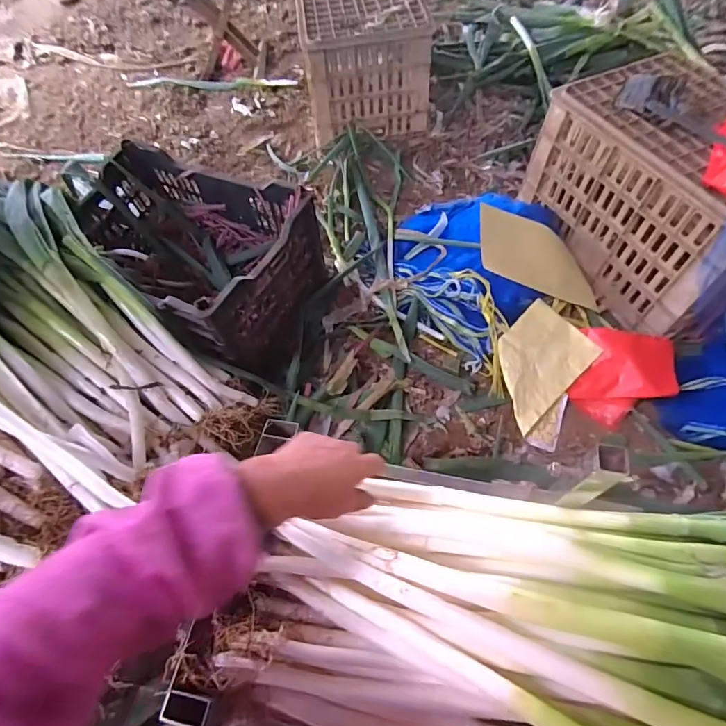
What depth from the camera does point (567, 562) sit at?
412 millimetres

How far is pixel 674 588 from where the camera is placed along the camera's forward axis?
366 millimetres

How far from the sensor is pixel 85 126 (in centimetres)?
143.0

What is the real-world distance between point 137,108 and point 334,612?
1.673 meters

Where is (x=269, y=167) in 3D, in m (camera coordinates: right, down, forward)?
(-0.270, -0.567, 1.259)

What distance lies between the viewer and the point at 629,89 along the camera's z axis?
2.704 ft

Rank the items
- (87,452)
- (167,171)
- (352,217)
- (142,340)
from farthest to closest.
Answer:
(352,217), (167,171), (142,340), (87,452)

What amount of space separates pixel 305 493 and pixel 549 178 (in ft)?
3.002

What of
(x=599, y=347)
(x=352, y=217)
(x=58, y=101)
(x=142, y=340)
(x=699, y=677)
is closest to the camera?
(x=699, y=677)

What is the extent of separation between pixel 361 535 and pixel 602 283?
0.794 m

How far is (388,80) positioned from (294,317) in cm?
70.9

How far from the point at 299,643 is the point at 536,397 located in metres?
0.608

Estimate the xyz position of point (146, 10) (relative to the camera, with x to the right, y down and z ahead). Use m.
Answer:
(-0.895, -1.453, 1.787)

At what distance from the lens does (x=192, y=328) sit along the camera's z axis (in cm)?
77.7

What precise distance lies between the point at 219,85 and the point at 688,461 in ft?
5.570

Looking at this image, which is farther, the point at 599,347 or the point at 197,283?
the point at 197,283

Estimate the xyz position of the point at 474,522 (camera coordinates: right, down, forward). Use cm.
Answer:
(12.0, 17.1, 46.6)

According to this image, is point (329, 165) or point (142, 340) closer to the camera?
point (142, 340)

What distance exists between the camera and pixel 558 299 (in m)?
0.889

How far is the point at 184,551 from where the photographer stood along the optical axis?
28.7 cm

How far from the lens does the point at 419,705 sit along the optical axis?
1.298ft

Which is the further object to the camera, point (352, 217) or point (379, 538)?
point (352, 217)

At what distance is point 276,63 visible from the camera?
1568mm
